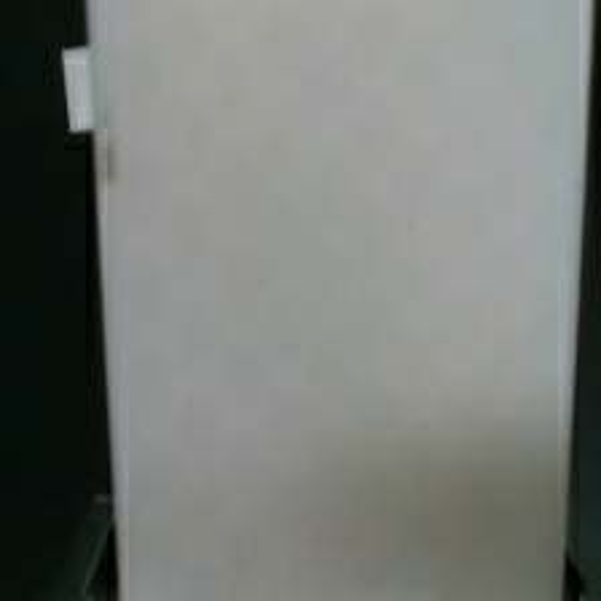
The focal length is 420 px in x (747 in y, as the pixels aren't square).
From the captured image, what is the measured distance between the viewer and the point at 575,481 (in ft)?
0.77

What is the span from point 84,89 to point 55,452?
0.409 ft

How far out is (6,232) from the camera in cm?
23.3

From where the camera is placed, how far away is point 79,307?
23.6 centimetres

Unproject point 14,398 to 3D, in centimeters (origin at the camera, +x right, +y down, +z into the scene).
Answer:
(-16.7, 3.3, 24.4)

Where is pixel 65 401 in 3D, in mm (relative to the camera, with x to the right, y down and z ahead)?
(-136, 34, 243)

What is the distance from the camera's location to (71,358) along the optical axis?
24.0 cm

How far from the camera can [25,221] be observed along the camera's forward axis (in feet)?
0.76

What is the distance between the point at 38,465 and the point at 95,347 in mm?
55

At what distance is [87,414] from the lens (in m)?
0.24

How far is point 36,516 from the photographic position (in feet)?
0.83

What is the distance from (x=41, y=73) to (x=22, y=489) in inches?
5.36

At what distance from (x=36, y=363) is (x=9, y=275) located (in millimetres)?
31

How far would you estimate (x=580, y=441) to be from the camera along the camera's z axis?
23.1cm

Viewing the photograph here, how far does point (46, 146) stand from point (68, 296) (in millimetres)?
46

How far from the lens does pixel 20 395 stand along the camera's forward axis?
243 millimetres

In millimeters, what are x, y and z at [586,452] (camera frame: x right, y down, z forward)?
(154, 48, 233)
